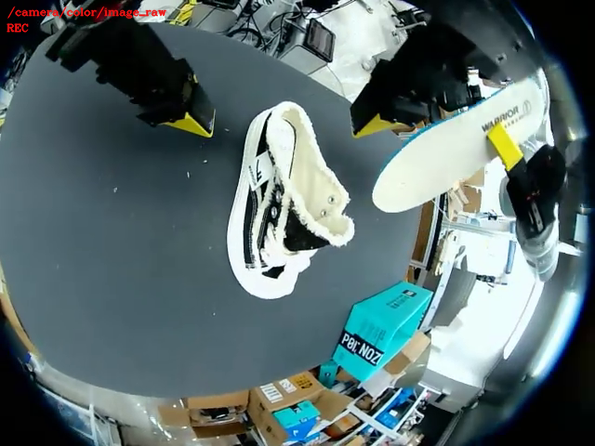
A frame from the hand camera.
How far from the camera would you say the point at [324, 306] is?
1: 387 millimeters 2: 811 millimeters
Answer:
1
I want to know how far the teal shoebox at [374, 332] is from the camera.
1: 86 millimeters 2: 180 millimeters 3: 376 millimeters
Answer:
3
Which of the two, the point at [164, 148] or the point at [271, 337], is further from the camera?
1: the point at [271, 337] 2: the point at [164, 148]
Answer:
1
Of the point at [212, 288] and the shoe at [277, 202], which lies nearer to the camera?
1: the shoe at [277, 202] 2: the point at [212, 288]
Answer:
1
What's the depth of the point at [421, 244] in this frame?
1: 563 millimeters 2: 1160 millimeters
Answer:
2
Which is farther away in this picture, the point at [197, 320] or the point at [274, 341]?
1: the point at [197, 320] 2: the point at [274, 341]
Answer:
2
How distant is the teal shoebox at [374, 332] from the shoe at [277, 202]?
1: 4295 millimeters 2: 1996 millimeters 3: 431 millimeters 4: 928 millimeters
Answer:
3
